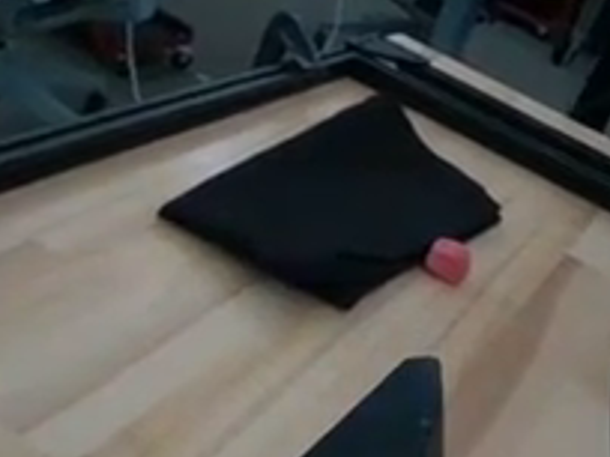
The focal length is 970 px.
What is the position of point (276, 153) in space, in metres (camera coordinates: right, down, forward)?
(-0.016, -0.047, 0.628)

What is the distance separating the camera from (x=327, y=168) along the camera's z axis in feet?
2.089

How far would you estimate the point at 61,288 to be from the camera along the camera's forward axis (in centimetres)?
47.4

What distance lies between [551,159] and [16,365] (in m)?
0.513

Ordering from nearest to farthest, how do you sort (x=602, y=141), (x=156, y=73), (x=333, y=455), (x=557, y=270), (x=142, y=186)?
(x=333, y=455) < (x=142, y=186) < (x=557, y=270) < (x=602, y=141) < (x=156, y=73)

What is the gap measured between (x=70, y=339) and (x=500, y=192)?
15.52 inches

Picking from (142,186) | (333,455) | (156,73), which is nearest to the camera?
(333,455)

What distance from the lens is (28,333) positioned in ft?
1.443

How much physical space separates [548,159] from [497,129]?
0.052 meters

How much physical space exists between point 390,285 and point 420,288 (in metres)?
0.020

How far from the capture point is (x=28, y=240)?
50.1 centimetres

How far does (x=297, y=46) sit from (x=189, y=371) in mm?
413

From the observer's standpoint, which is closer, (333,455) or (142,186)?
(333,455)

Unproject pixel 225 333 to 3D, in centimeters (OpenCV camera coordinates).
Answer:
(-3.6, 5.1, 48.0)

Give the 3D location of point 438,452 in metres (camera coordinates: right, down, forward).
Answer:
(0.012, 0.020, 0.086)

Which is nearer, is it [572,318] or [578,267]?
[572,318]

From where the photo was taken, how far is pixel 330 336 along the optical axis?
0.506m

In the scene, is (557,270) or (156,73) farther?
(156,73)

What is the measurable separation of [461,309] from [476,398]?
83mm

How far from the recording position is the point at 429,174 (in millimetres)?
680

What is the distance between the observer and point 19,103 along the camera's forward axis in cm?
233.6

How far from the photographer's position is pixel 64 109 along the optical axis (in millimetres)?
2332

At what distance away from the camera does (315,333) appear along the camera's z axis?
1.647 feet
